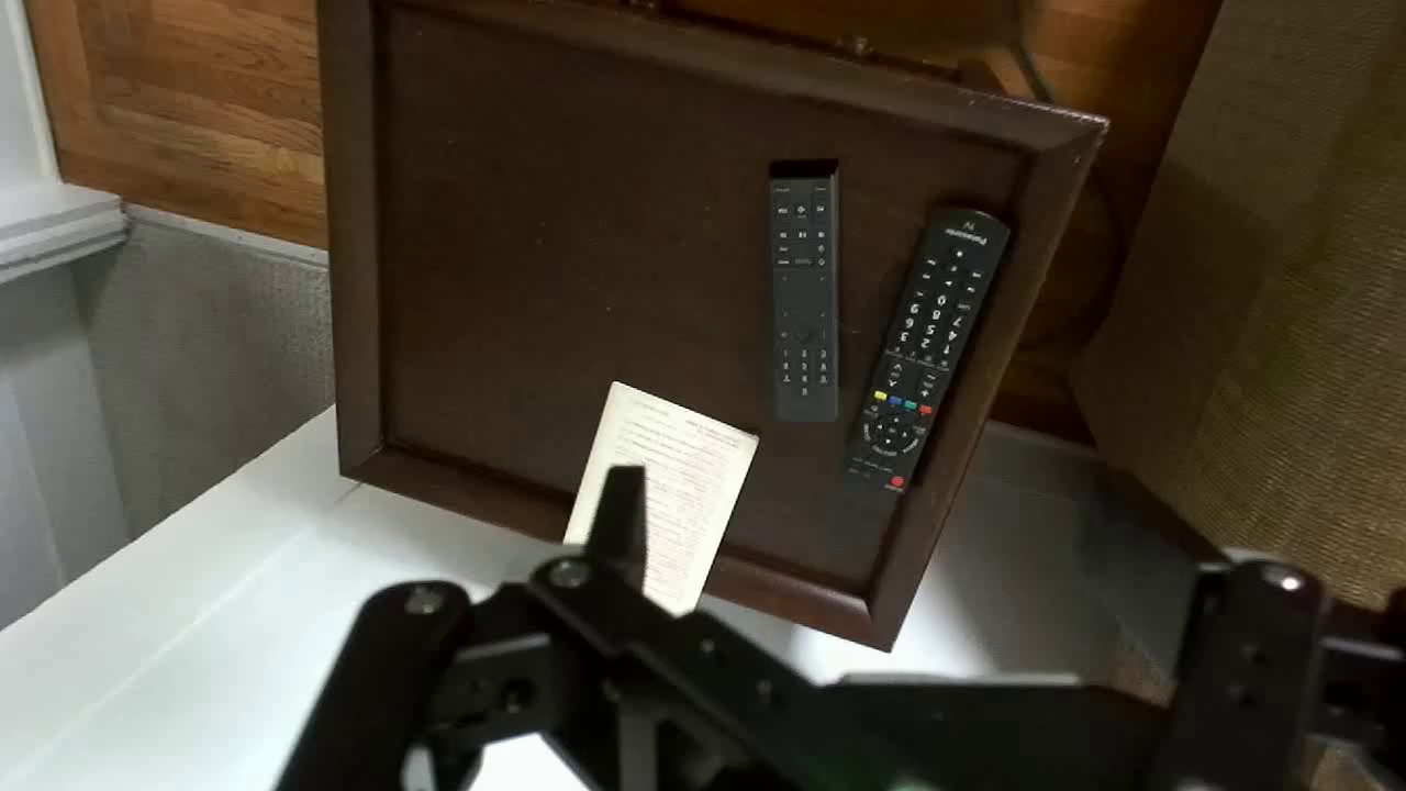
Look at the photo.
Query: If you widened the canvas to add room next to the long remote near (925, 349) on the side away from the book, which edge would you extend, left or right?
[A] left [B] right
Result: [B]
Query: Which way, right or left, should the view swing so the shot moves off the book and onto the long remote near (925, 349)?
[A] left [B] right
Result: [B]
